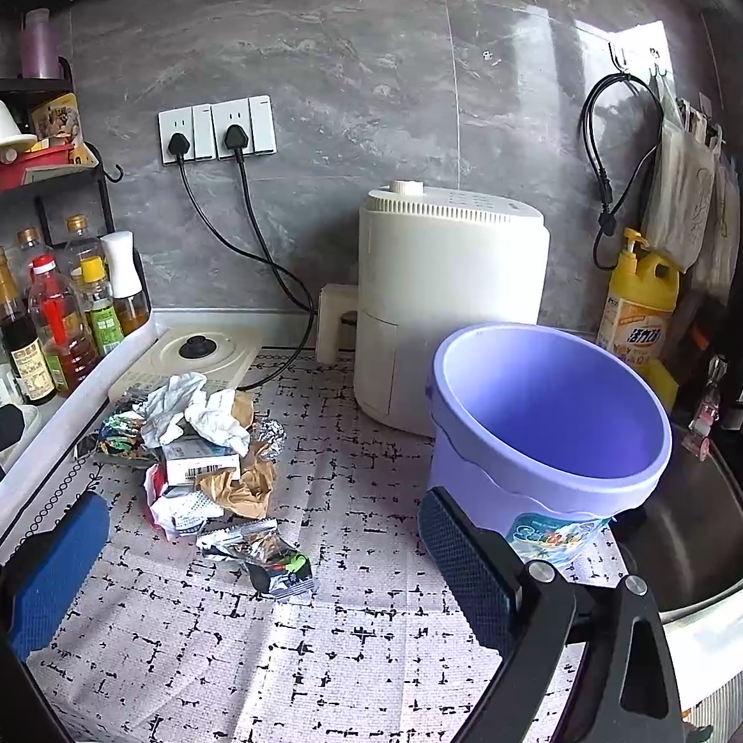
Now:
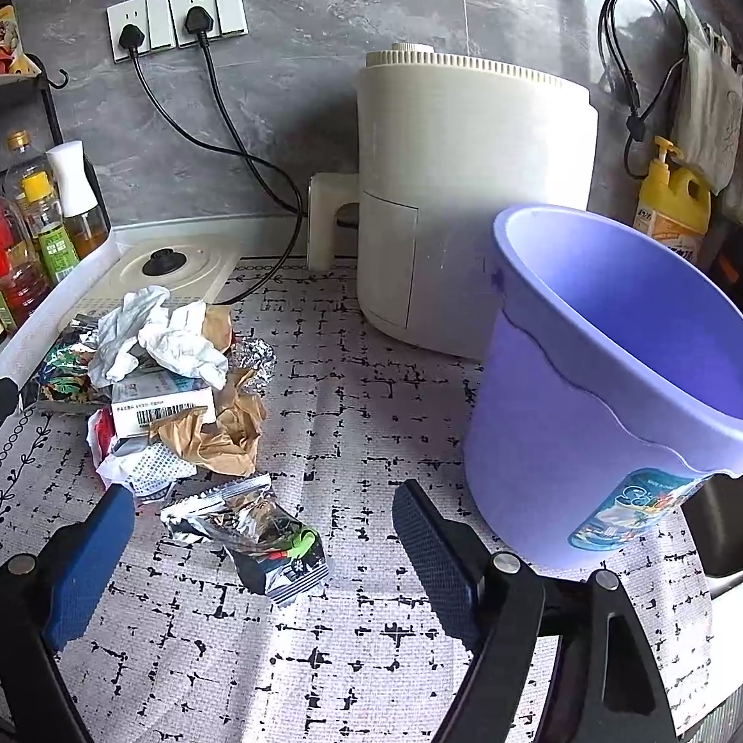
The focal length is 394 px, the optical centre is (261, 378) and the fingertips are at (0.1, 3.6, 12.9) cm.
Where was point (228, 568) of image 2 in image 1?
[242, 582]
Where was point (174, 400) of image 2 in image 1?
[210, 462]
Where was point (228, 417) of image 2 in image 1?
[248, 477]
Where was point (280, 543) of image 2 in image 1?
[282, 561]
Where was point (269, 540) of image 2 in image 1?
[274, 560]
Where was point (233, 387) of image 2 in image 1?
[253, 455]
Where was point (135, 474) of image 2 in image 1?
[179, 512]
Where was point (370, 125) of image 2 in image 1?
[367, 256]
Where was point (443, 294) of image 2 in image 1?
[417, 389]
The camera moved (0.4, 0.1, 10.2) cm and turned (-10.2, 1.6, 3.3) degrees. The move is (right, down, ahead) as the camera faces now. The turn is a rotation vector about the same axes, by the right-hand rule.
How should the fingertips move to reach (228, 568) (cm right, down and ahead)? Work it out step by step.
In image 1: (242, 582)
Lens distortion: too large to triangulate
Depth ≈ 22.0 cm
Right of the camera ≈ -2.0 cm
Down from the camera ≈ 11.6 cm
From the fingertips = (right, down, depth) - fingertips = (-2.0, 11.6, 22.0) - (0.1, 3.6, 12.9) = (-2.1, 8.0, 9.1) cm
Between the fingers? no
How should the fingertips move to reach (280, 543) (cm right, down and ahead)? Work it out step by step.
In image 1: (282, 561)
Lens distortion: too large to triangulate
Depth ≈ 19.1 cm
Right of the camera ≈ 1.0 cm
Down from the camera ≈ 8.5 cm
From the fingertips = (right, down, depth) - fingertips = (1.0, 8.5, 19.1) - (0.1, 3.6, 12.9) = (0.9, 4.9, 6.2) cm
Between the fingers? no
